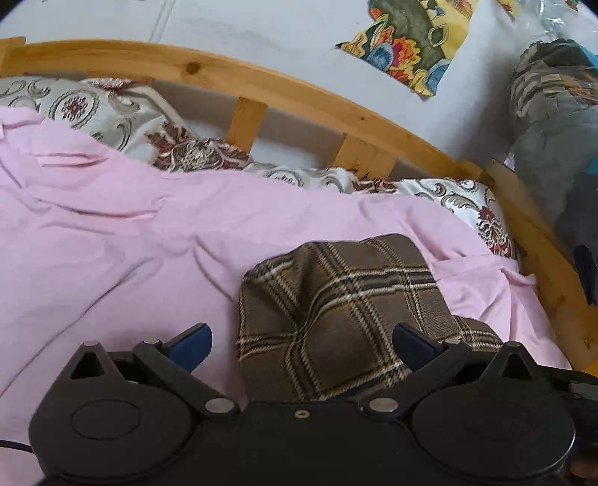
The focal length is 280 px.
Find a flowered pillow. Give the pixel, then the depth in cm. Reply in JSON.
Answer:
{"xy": [112, 108], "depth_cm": 26.7}

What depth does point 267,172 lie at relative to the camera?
16.19 inches

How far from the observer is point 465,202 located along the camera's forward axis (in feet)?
1.409

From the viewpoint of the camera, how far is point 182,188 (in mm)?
313

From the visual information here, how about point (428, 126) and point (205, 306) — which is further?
point (428, 126)

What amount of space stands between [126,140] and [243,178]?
0.174 meters

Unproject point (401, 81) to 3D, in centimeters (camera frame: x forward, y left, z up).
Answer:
(45.6, -19.7, 35.3)

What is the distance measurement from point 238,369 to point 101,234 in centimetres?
17.7

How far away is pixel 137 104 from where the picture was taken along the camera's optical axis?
305 millimetres

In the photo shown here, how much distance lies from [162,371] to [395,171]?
0.542 metres

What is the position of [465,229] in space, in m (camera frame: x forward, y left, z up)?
(0.387, -0.253, 0.046)

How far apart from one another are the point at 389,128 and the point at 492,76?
36.1 centimetres

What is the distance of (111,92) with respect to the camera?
27.2 cm

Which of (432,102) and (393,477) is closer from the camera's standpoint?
(393,477)

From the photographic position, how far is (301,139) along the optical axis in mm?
461

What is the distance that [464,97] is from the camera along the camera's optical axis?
487 mm

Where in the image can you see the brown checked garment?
(336, 317)

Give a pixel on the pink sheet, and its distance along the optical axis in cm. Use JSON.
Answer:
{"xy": [112, 242], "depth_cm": 21.1}

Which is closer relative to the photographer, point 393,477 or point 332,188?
point 393,477

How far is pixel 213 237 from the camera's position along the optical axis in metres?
0.262

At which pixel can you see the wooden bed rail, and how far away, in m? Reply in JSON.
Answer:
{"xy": [299, 93], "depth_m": 0.385}
